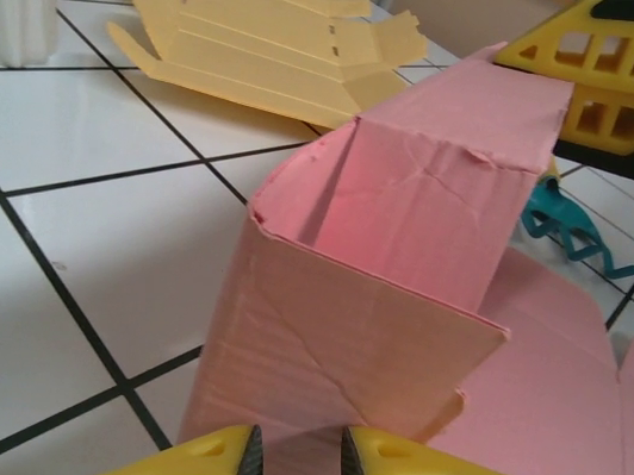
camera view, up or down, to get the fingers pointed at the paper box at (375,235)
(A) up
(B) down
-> (A)
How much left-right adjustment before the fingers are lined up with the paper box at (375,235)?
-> Right: 1.5 centimeters.
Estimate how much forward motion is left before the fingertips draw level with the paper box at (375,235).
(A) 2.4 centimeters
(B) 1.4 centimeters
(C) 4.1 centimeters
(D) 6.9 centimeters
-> (A)
